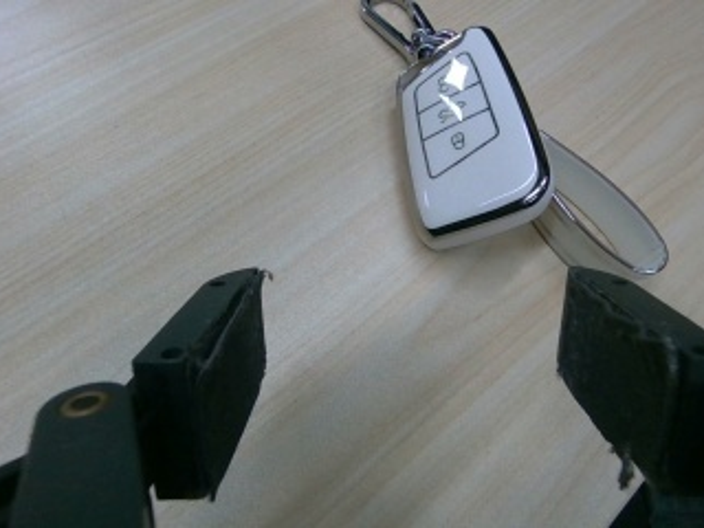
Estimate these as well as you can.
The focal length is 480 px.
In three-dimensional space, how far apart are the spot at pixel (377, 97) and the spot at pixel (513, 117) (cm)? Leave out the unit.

5.7

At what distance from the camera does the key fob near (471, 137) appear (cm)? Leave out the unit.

13.6

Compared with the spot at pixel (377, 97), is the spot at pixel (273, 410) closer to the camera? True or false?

true

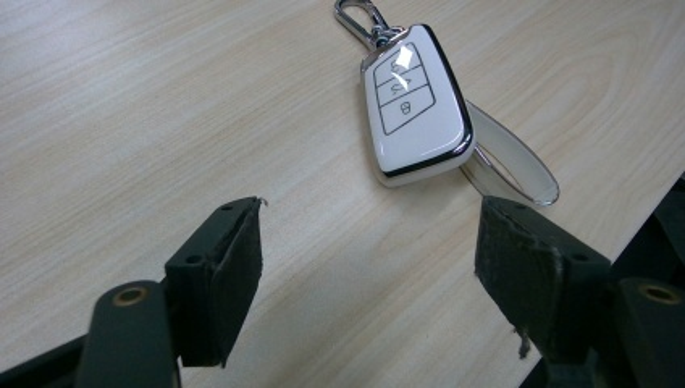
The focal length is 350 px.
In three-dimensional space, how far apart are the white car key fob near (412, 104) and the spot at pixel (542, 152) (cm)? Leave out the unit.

7.1

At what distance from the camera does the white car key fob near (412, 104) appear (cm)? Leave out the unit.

13.9

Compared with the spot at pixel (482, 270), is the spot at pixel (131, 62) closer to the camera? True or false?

false

